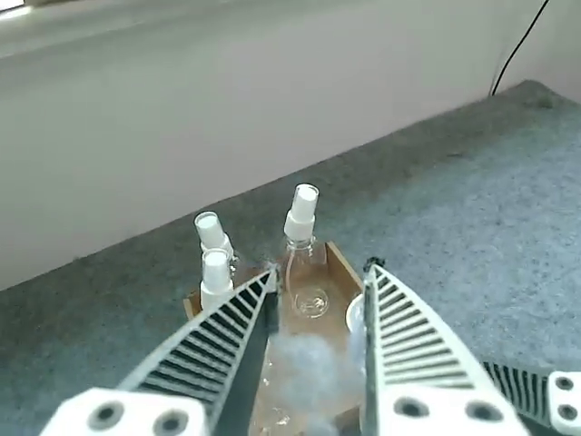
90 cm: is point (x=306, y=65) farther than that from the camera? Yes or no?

No.

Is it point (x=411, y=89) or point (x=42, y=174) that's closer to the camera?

point (x=42, y=174)

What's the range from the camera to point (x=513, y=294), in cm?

38.7

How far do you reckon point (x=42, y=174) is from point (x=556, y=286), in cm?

51.5

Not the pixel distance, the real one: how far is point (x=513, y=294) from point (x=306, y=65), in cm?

32.8

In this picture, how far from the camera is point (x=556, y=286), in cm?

38.9

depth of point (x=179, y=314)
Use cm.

41.2

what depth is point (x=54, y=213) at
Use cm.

44.5

